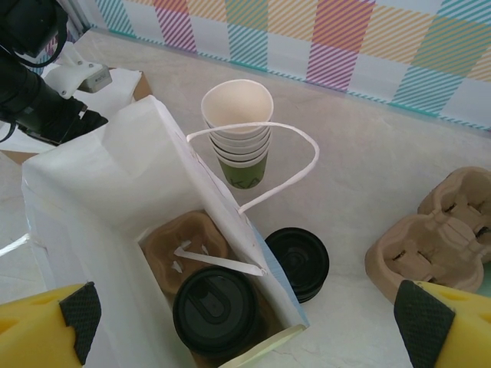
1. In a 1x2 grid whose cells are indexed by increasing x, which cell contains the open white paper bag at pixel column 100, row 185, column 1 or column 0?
column 0
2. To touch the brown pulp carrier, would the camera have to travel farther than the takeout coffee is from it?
yes
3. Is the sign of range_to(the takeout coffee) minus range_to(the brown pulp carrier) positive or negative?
negative
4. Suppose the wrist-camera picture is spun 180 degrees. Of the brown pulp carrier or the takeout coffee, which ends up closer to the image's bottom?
the brown pulp carrier
